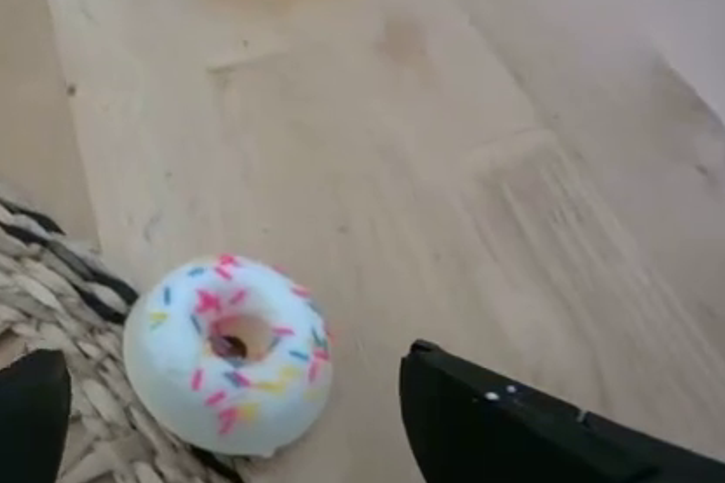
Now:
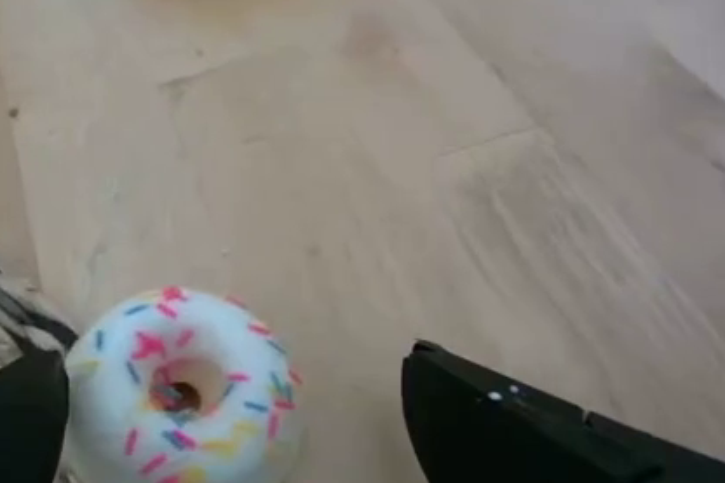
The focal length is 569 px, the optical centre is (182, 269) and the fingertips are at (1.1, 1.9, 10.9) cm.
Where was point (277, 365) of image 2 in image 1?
[316, 322]
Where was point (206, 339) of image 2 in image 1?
[255, 298]
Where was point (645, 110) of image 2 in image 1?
[641, 116]
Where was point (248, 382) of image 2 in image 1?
[292, 335]
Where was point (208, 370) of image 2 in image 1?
[256, 325]
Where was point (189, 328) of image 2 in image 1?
[242, 289]
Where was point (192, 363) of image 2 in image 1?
[243, 319]
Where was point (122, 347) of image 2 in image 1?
[186, 303]
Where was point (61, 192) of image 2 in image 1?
[117, 165]
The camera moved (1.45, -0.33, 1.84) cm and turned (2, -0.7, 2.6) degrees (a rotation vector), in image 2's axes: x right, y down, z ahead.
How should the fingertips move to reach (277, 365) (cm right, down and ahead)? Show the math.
Match in image 1: (316, 322)
Lens distortion: small
With the camera's turn undone = (316, 322) rotated by (-2, 0.7, -2.6) degrees = (327, 336)
Parallax in x = 327 - 277 = 50 px
Pixels from centre = 327 - 182 = 145 px
Depth = (focal length * move right - pixels from centre * move ahead) / parallax = (569 * 1.45 - 145 * 1.84) / 50 = (825.05 - 266.8) / 50 = 558.25 / 50 = 11.2 cm
Right of the camera = (x - centre x) * depth / focal length = (277 - 182) * 11.2 / 569 = 1.9 cm
Down from the camera = (y - centre y) * depth / focal length = (365 - 269) * 11.2 / 569 = 1.9 cm
Offset = (right, down, depth) - fingertips = (1.9, 1.9, 11.2) - (1.1, 1.9, 10.9) = (0.8, 0.0, 0.3) cm
Would the fingertips close on that exact spot? yes
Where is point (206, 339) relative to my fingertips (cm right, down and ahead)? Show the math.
Match in image 1: (255, 298)
Lens distortion: small
With the camera's turn undone = (255, 298) rotated by (-2, 0.7, -2.6) degrees = (264, 314)
Parallax in x = 264 - 206 = 58 px
Pixels from centre = 264 - 182 = 82 px
Depth = (focal length * move right - pixels from centre * move ahead) / parallax = (569 * 1.45 - 82 * 1.84) / 58 = (825.05 - 150.88) / 58 = 674.17 / 58 = 11.6 cm
Right of the camera = (x - centre x) * depth / focal length = (206 - 182) * 11.6 / 569 = 0.5 cm
Down from the camera = (y - centre y) * depth / focal length = (339 - 269) * 11.6 / 569 = 1.4 cm
Offset = (right, down, depth) - fingertips = (0.5, 1.4, 11.6) - (1.1, 1.9, 10.9) = (-0.6, -0.5, 0.7) cm
Would the fingertips close on that exact spot? maybe
